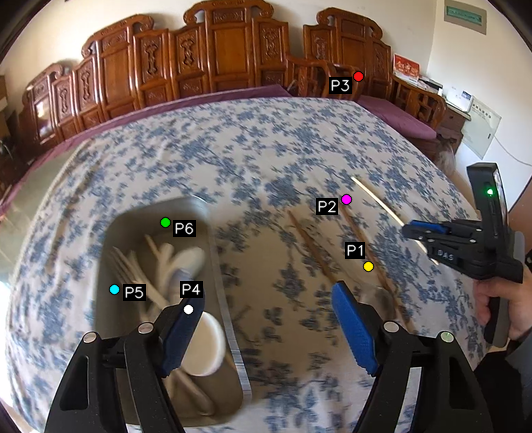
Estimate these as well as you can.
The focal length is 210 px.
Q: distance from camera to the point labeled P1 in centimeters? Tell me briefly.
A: 22.1 centimeters from the camera.
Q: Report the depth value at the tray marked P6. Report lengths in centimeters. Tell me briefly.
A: About 22.9 centimeters from the camera.
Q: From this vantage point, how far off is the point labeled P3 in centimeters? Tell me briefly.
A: I'd say 67.1 centimeters.
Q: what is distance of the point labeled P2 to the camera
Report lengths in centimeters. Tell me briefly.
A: Maybe 29.4 centimeters.
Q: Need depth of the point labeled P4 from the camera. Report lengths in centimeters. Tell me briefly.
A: Maybe 8.7 centimeters.
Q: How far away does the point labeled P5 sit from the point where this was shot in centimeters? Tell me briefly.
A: Depth: 16.4 centimeters.
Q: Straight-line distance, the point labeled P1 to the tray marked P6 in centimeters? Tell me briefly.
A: Around 24.1 centimeters.
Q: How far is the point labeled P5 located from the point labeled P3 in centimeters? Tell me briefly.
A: Looks like 97.7 centimeters.
